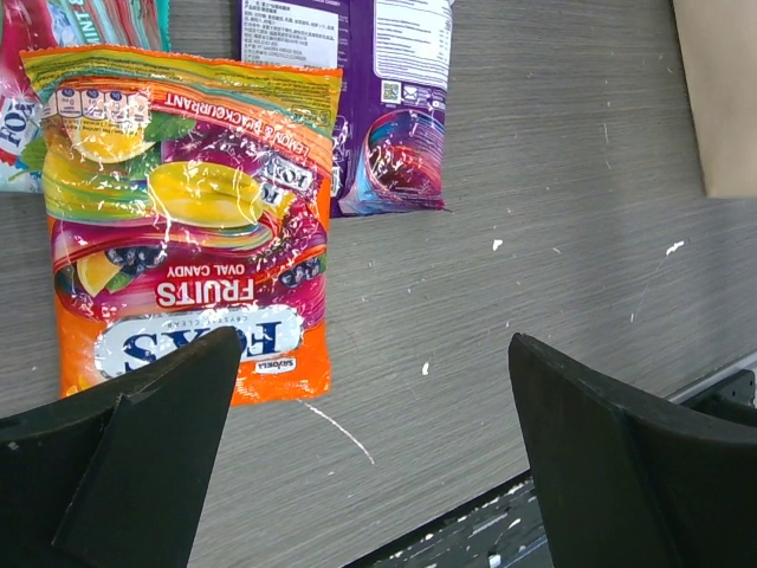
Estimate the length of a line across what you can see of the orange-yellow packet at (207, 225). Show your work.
True span: about 12.4 cm
Edges: (49, 220), (326, 230)
Span in the image = sqrt((326 - 49)^2 + (230 - 220)^2) = 277 px
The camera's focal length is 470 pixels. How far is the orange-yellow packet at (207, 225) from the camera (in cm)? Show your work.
Depth = focal length * true span / span in the image = 470 * 12.4 / 277 = 21.0 cm
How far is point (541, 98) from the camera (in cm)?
35.5
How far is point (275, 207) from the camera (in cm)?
23.6
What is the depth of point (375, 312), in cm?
30.2
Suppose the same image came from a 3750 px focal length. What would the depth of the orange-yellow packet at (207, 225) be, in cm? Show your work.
Depth = focal length * true span / span in the image = 3750 * 12.4 / 277 = 167.9 cm
